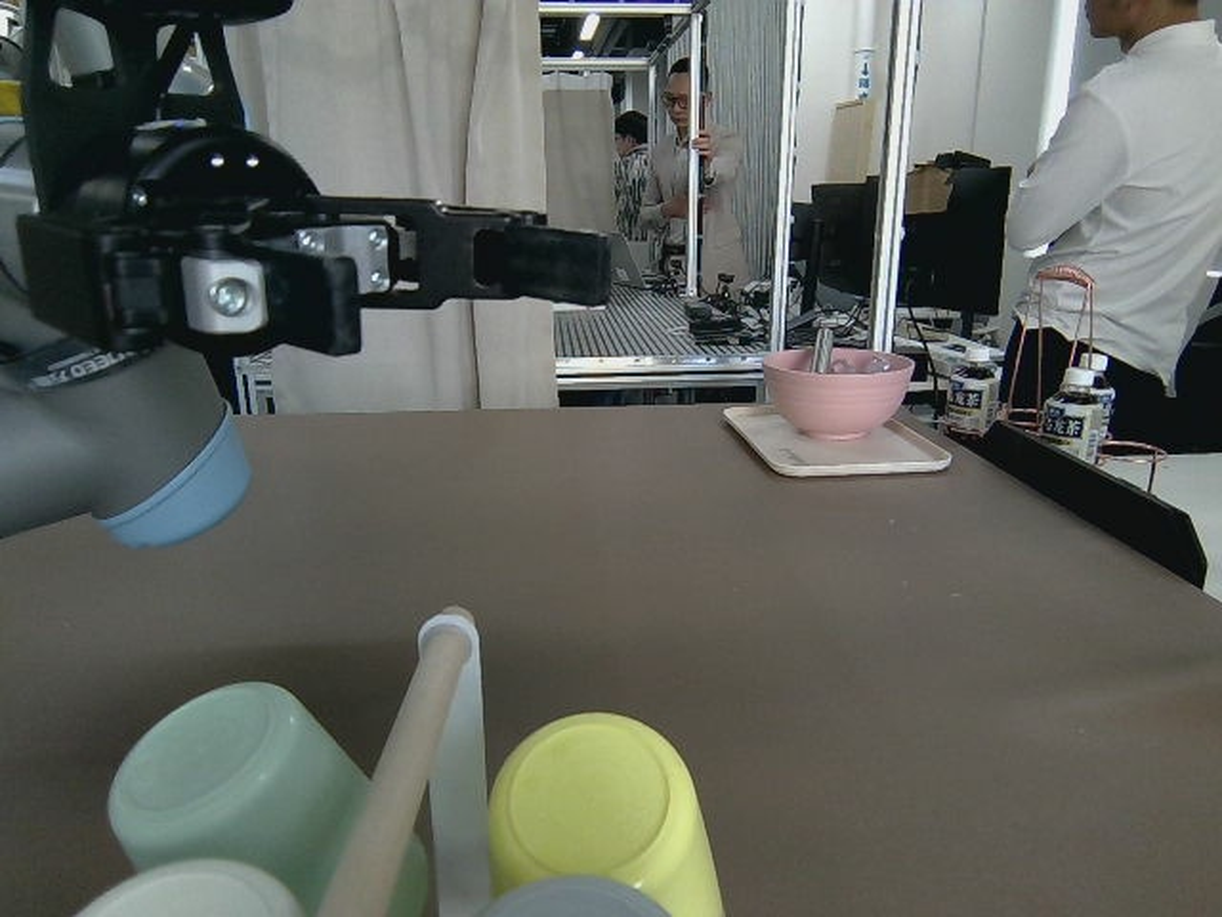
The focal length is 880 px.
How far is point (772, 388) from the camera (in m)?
1.190
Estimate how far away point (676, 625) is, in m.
0.671
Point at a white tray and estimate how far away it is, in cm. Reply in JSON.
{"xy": [892, 449], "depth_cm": 110.7}
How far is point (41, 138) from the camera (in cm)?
24.4
